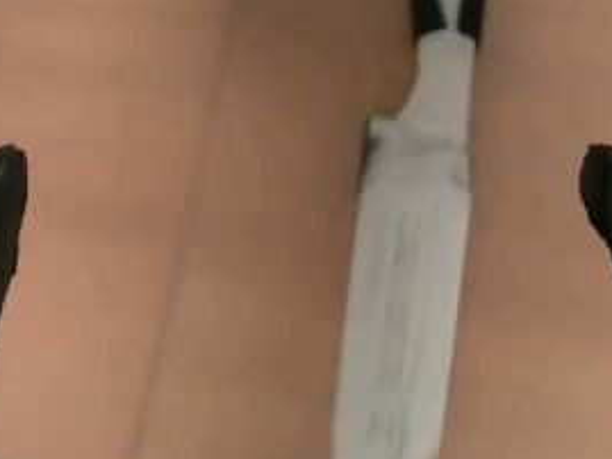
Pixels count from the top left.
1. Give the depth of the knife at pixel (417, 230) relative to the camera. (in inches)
11.9 in
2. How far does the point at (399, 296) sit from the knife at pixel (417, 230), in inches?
1.1 in
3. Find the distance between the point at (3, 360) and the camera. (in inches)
12.3 in
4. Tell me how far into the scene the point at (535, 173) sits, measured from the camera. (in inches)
12.6 in
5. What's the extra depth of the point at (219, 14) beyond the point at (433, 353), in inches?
1.8 in
